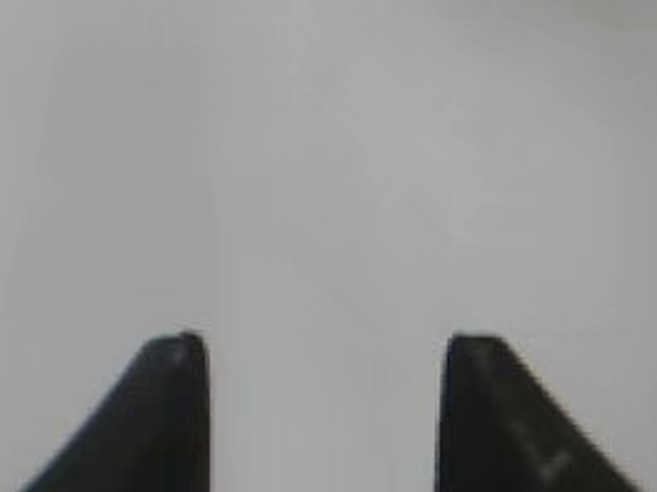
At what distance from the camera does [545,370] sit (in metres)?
0.316

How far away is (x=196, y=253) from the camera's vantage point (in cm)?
33.7

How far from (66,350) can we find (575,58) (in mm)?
177

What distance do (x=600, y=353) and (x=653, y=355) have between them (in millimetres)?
13

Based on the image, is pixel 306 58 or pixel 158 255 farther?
pixel 306 58

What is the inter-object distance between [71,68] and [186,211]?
0.224 ft

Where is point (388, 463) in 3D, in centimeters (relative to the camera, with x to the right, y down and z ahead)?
(1.4, 5.1, 30.2)

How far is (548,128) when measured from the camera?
0.361 metres

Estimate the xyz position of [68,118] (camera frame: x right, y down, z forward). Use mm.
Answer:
(-78, -38, 365)

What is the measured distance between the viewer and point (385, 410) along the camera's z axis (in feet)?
1.016

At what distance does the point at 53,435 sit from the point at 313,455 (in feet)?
0.209

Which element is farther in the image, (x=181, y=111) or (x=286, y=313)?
(x=181, y=111)

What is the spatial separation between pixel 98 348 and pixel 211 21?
12.2cm

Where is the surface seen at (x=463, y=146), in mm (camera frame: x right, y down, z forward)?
(39, -29, 358)

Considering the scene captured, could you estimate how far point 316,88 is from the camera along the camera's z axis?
0.371 metres

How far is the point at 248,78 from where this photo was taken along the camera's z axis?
374 millimetres

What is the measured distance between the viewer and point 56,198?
0.348 m

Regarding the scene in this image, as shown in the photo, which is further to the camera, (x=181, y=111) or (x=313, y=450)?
(x=181, y=111)

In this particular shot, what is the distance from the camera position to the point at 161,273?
333mm

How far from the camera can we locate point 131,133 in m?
0.362

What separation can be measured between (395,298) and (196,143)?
7.8cm
